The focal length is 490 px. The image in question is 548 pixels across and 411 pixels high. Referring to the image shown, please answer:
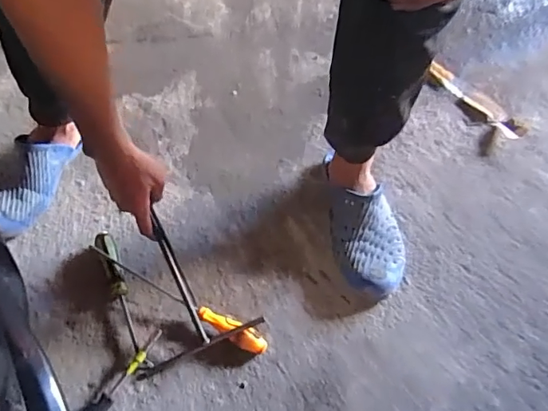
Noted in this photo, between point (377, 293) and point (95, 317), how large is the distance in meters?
0.421

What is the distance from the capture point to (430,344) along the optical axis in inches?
28.83

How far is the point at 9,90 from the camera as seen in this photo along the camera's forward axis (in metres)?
0.920

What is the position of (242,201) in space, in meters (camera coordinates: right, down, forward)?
(-0.054, -0.006, 0.825)

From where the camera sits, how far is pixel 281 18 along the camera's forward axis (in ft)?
3.534

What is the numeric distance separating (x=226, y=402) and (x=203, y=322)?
0.113 meters

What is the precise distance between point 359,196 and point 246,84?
370mm

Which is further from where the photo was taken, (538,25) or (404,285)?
(538,25)

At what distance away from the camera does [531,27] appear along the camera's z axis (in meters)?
1.160

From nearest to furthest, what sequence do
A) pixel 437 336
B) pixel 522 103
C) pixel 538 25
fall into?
pixel 437 336, pixel 522 103, pixel 538 25

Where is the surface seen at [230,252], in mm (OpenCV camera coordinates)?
(-71, 75, 773)

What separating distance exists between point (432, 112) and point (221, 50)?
444mm

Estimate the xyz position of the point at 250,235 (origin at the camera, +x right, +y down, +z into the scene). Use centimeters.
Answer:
(-4.0, 4.8, 78.9)

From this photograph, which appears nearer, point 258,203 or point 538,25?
point 258,203

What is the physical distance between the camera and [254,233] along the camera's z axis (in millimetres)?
791

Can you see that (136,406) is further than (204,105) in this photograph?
No

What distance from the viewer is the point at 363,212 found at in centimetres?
75.3

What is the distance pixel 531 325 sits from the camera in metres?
0.764

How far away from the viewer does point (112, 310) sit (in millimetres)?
707

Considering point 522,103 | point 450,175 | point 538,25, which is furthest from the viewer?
point 538,25

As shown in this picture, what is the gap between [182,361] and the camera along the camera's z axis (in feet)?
2.233

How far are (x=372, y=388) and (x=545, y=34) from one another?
2.999 feet

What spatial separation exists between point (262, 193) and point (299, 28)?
43.3 centimetres
